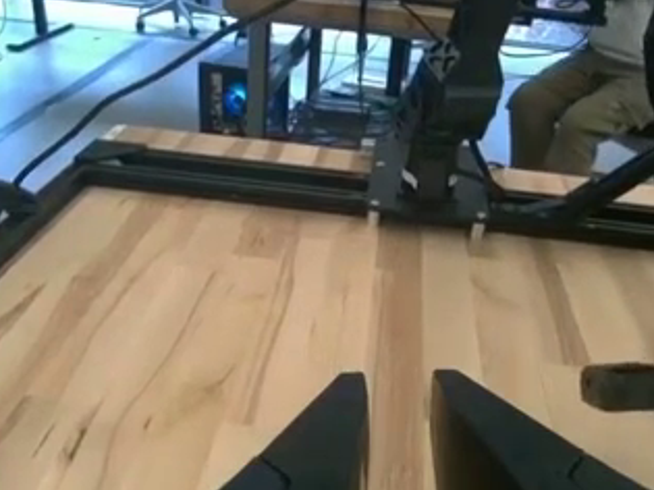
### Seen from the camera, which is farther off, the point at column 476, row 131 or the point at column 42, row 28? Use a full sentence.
Of the two, the point at column 476, row 131 and the point at column 42, row 28, the farther is the point at column 42, row 28.

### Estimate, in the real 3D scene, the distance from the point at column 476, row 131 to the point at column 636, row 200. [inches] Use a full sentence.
The estimated distance from the point at column 636, row 200 to the point at column 476, row 131 is 9.4 in.

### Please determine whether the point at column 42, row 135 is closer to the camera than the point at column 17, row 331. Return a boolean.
False

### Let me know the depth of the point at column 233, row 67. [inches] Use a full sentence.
The estimated depth of the point at column 233, row 67 from the camera is 103.0 in.

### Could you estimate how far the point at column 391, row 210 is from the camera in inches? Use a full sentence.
The depth of the point at column 391, row 210 is 27.3 in.

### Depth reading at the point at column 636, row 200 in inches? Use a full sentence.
The estimated depth of the point at column 636, row 200 from the camera is 30.0 in.

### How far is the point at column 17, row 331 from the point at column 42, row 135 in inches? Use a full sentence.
From the point at column 17, row 331 to the point at column 42, row 135 it is 116.8 in.

